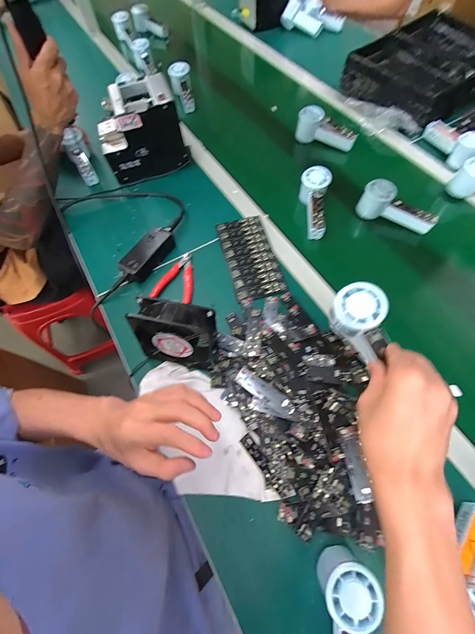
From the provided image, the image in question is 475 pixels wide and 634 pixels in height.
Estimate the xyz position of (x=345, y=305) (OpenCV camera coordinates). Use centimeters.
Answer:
(13.0, -1.4, 33.1)

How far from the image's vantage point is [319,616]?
332 mm

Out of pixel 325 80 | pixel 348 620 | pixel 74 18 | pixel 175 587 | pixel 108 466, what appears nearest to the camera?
pixel 348 620

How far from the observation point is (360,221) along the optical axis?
25.09 inches

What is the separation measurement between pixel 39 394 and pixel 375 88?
102.4 centimetres

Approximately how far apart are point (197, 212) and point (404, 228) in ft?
1.496

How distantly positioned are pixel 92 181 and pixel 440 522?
0.860 m

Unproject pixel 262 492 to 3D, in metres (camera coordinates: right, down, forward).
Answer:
(0.035, 0.241, 0.380)

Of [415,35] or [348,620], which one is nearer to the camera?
[348,620]

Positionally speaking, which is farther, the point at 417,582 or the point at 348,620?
the point at 348,620

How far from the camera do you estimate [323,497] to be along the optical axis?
14.39 inches

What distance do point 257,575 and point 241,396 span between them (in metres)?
0.224

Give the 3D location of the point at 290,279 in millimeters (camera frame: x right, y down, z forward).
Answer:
(104, -73, 534)

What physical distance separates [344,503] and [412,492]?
18.4cm

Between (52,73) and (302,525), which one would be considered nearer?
(302,525)

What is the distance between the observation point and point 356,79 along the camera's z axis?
775 mm

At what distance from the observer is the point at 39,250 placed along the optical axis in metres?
0.773

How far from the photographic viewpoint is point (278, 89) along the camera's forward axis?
3.891ft

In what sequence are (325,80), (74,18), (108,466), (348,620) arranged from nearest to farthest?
1. (348,620)
2. (108,466)
3. (325,80)
4. (74,18)

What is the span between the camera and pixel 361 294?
330 mm

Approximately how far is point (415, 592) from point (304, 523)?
0.605ft

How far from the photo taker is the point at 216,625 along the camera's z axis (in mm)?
451

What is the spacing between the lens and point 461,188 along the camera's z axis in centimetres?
60.9
